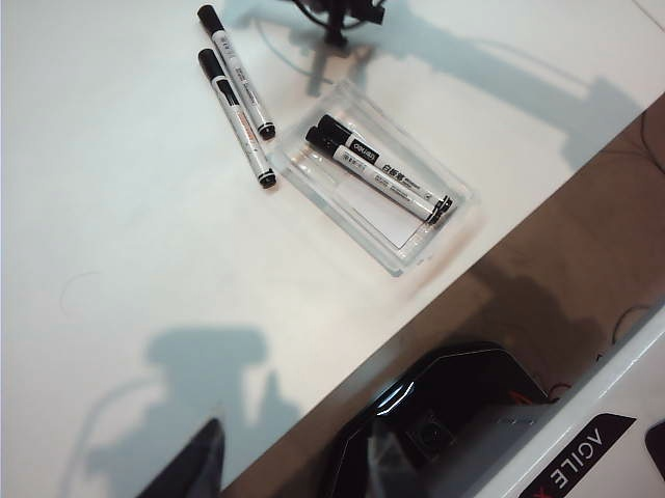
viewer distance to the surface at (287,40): 47.3 centimetres
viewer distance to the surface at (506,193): 45.7 centimetres
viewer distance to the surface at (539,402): 106.7 centimetres
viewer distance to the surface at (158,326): 39.9 centimetres
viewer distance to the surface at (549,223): 126.7 centimetres
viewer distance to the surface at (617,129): 48.5 centimetres
